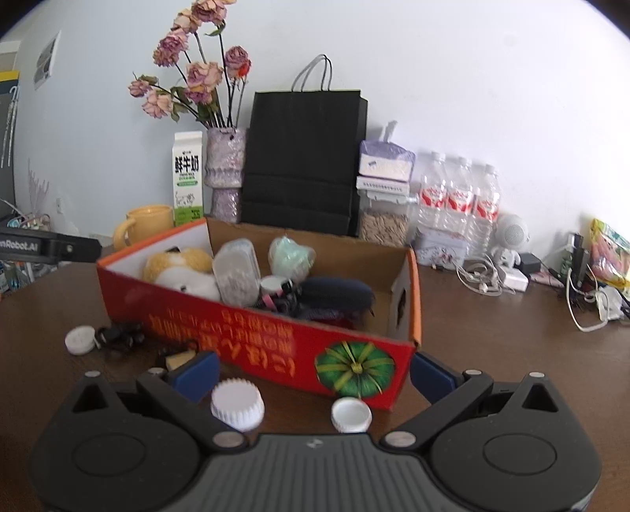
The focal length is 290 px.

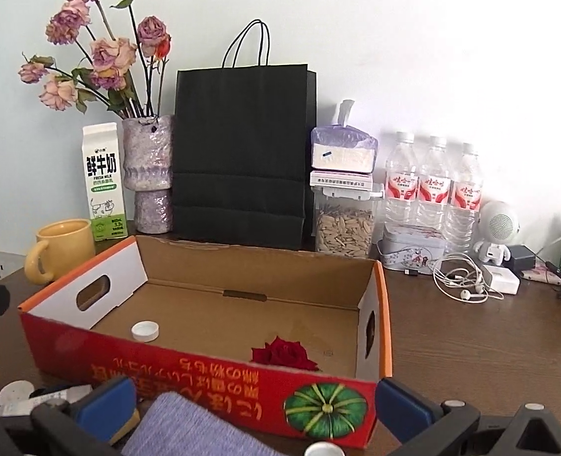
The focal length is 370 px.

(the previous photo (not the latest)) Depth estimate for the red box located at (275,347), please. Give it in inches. 8.6in
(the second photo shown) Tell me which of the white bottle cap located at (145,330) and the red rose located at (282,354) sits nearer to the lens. The red rose
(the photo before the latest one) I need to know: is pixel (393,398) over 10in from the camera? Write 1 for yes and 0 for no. 0
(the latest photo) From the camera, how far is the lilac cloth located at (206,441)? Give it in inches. 7.3in
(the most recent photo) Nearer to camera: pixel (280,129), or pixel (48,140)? Pixel (280,129)
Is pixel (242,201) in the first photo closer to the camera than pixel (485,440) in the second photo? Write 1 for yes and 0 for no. 0
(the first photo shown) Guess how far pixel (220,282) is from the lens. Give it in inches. 12.1in
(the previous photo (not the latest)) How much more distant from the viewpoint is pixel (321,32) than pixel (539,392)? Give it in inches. 18.0in
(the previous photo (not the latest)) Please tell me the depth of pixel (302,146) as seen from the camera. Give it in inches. 22.2in
